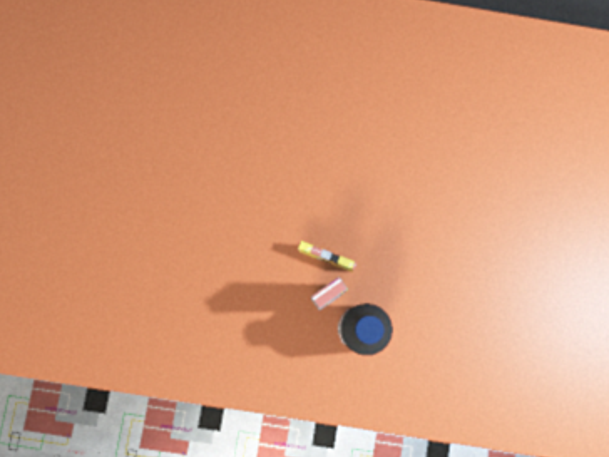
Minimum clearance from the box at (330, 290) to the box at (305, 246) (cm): 2.3
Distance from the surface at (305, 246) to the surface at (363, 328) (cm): 15.5
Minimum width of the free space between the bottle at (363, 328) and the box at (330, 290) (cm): 2.0
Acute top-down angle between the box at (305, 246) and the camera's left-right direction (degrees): 21
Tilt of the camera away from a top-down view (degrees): 9
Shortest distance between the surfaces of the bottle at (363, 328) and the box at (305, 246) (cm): 4.5
